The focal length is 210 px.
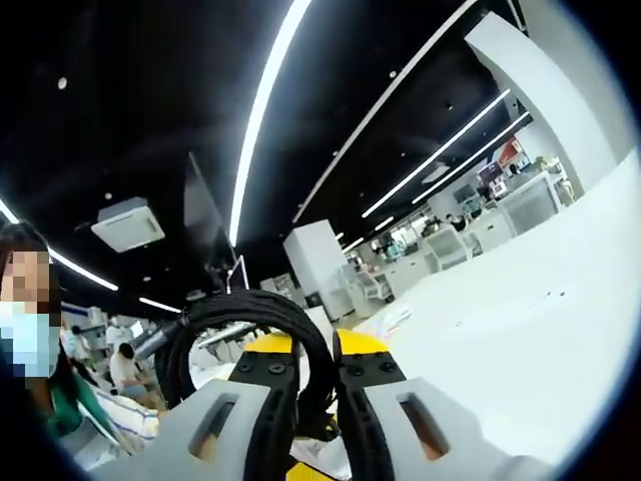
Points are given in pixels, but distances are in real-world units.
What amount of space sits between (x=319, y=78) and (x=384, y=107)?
1161 millimetres

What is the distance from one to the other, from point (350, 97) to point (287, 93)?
793mm

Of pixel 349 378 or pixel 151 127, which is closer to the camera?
pixel 349 378

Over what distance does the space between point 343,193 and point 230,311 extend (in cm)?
459.9

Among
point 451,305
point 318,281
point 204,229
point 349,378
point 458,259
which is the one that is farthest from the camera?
point 318,281

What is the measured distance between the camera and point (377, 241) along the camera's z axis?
525.6 centimetres

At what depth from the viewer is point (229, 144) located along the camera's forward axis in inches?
86.09

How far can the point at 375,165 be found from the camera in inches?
153.67

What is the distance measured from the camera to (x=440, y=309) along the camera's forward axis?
480 mm

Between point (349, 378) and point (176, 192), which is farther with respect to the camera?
point (176, 192)

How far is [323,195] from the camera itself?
436.3 cm

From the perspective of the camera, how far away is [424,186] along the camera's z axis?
4.80m

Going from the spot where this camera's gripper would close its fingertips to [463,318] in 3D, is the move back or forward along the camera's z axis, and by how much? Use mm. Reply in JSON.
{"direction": "forward", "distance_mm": 225}

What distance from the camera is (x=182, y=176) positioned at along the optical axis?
225.5 centimetres

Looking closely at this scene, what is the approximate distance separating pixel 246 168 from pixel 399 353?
8.253ft

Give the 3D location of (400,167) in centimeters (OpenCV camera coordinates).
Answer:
(176.8, -157.0, 419.9)

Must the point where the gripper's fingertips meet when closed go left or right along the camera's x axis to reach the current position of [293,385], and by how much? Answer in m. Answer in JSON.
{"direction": "left", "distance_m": 0.020}

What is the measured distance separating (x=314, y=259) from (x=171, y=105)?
4.15 metres

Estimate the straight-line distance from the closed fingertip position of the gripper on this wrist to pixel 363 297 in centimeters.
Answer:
384.6

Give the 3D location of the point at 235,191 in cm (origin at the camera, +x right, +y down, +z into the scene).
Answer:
(-115.6, -67.2, 275.9)

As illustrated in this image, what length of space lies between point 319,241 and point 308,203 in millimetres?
1063

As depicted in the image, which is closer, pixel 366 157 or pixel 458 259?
pixel 458 259

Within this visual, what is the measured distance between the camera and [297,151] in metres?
2.88

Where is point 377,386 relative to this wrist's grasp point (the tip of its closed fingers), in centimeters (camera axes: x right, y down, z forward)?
(0.9, -0.4, -6.8)

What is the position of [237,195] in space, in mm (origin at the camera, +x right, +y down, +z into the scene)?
(-1152, -630, 2836)

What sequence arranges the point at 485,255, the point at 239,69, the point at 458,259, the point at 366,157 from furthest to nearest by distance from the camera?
1. the point at 366,157
2. the point at 458,259
3. the point at 239,69
4. the point at 485,255

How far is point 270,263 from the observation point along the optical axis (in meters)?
5.68
